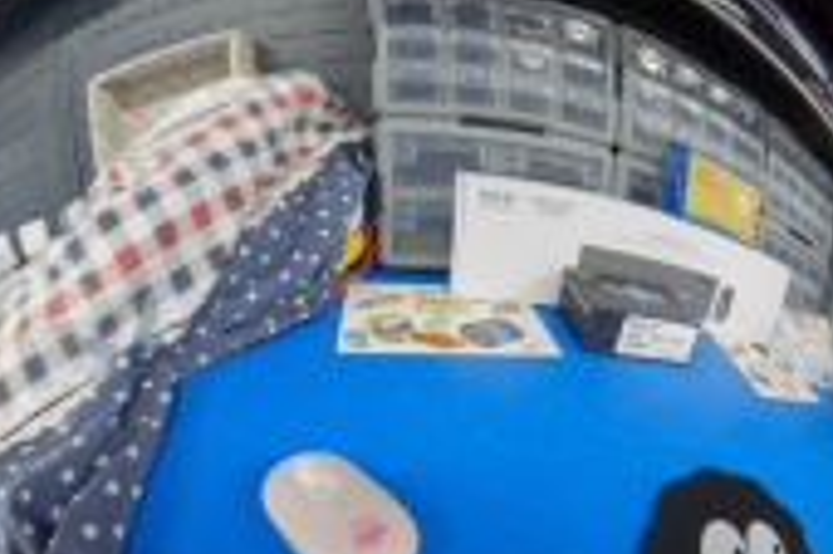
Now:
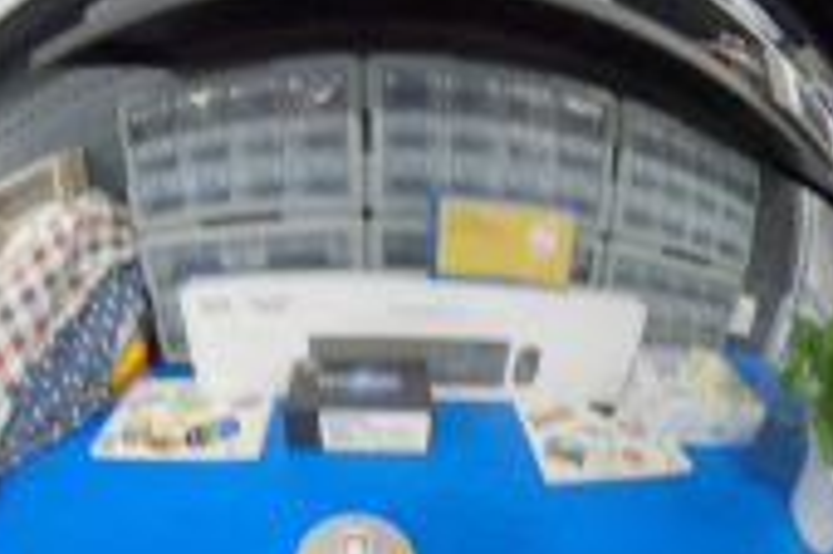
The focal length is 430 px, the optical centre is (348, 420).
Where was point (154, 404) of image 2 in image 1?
[393, 304]
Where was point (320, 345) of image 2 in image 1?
[592, 257]
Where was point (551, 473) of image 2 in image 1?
[760, 390]
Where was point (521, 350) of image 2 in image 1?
[723, 290]
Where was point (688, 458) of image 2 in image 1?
[816, 394]
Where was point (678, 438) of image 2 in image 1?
[808, 378]
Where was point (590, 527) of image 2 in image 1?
[793, 431]
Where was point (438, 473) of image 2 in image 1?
[702, 381]
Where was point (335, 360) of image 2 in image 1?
[604, 274]
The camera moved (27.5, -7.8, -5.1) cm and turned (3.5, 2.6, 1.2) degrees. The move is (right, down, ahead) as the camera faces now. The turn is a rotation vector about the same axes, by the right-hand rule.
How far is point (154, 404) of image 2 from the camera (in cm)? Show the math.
Match in image 1: (393, 304)
Lens distortion: too large to triangulate
Depth by eye ~ 51.4 cm
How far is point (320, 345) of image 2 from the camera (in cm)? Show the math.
Match in image 1: (592, 257)
Lens distortion: too large to triangulate
Depth by eye ~ 46.6 cm
